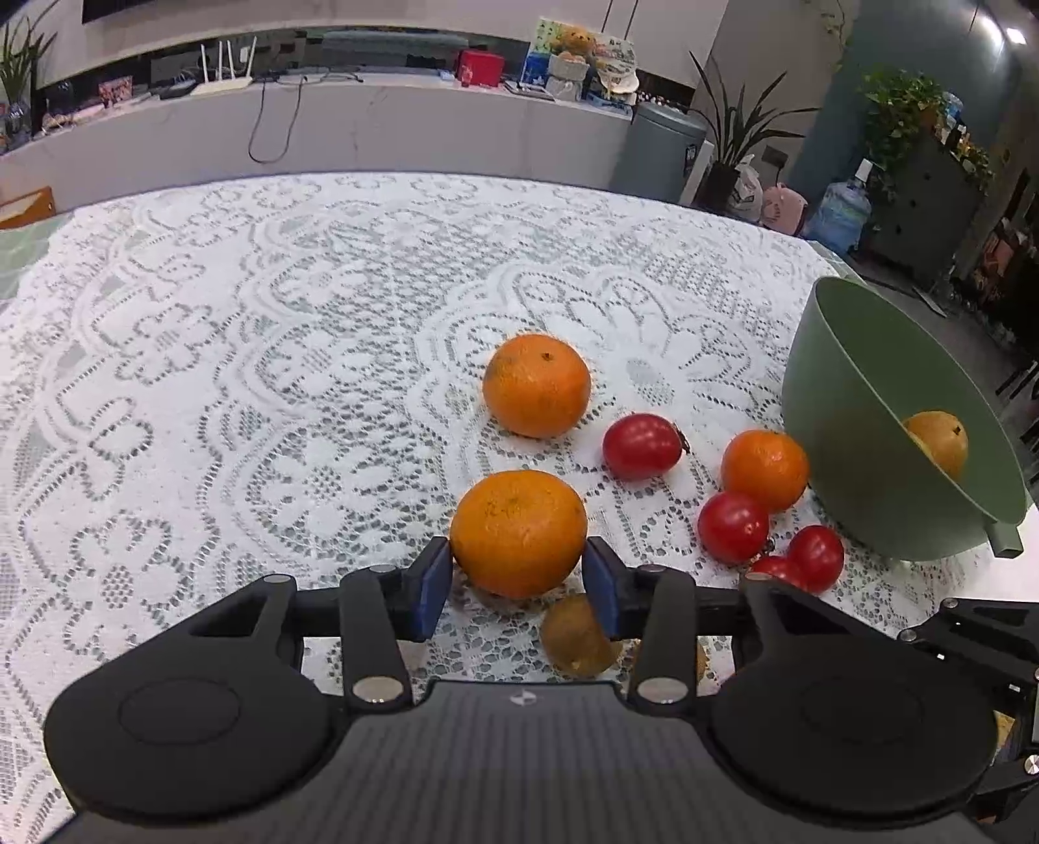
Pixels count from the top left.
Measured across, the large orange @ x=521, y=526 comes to 4.0cm.
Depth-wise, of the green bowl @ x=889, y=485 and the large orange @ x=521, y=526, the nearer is the large orange.
